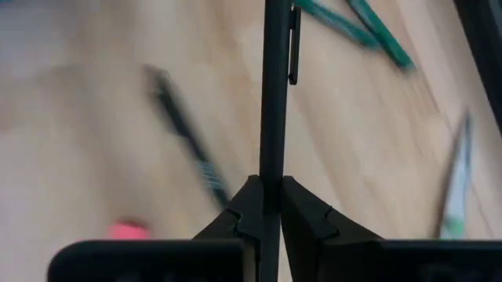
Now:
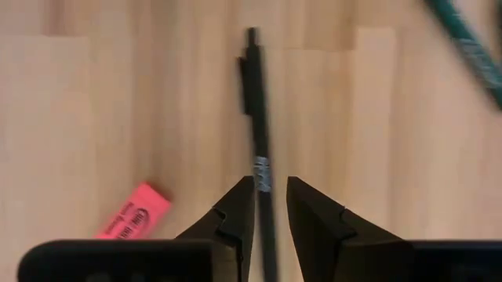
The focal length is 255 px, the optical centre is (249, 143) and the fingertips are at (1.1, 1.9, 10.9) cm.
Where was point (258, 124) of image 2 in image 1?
[192, 141]
